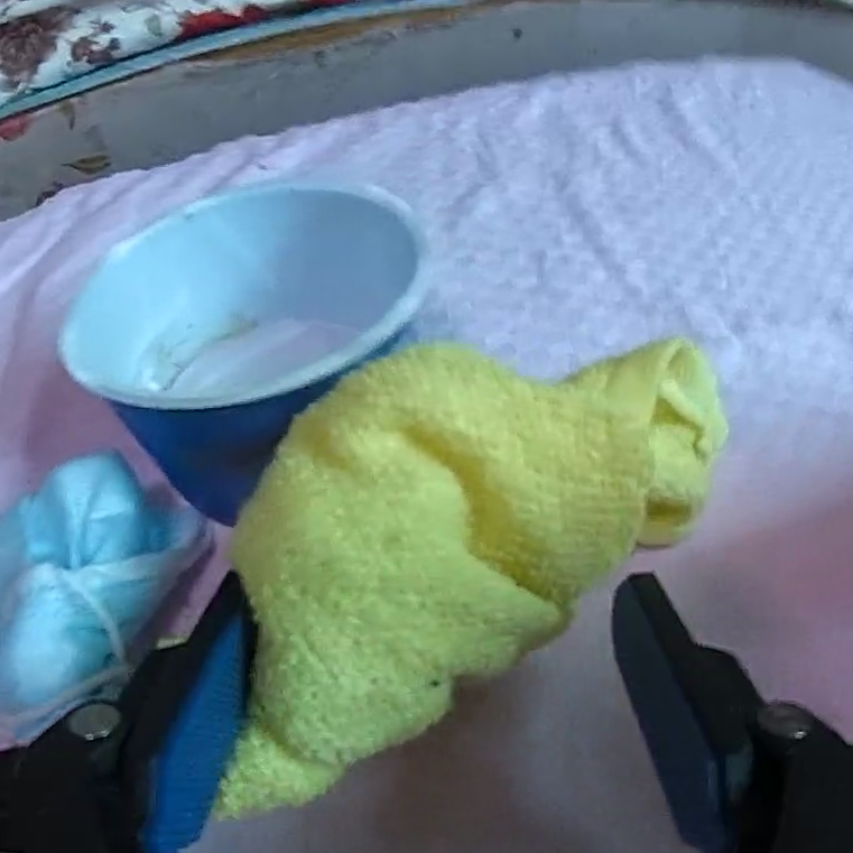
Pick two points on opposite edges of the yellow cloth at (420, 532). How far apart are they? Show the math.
Physical size: about 5.2 cm
Edge pixels: (324, 397), (514, 665)
Size in the image = sqrt((514 - 324)^2 + (665 - 397)^2) = 329 px
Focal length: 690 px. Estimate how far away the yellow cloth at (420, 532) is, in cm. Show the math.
Distance from the camera = focal length * physical size / size in the image = 690 * 5.2 / 329 = 10.9 cm
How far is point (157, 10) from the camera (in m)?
0.289
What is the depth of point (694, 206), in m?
0.239
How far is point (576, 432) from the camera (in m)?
0.106
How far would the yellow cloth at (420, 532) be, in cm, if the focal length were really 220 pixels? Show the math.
Distance from the camera = focal length * physical size / size in the image = 220 * 5.2 / 329 = 3.5 cm
